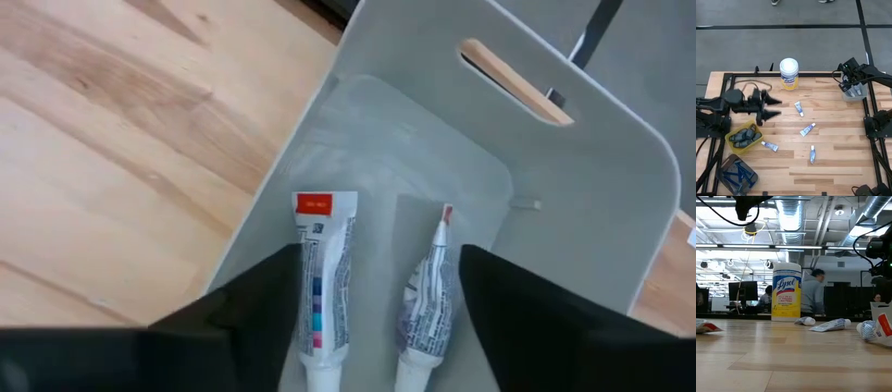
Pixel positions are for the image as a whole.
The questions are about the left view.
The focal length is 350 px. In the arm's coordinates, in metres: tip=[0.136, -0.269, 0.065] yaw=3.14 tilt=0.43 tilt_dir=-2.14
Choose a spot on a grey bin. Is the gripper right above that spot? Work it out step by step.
Grey bin: at (609, 142)
Going straight down, the gripper lands at: (344, 238)
Offset right in the image ≈ 0.098 m
Offset up in the image ≈ 0.040 m
Image right, in the arm's axes = (cos(yaw), sin(yaw)) = (cos(3.14), sin(3.14)) = (-1.000, 0.002)
Image up, in the arm's axes = (-sin(yaw), cos(yaw)) = (-0.002, -1.000)
Move = offset right × image right + offset up × image up = 0.098 × (-1.000, 0.002) + 0.040 × (-0.002, -1.000) = (-0.098, -0.040) m
Target = tip + move = (0.136, -0.269) + (-0.098, -0.040) = (0.038, -0.309) m
Distance to move = √((-0.098)² + (-0.040)²) = 0.106 m
Lined up (within 0.02 m)? 0.106 ≥ 0.02, so no
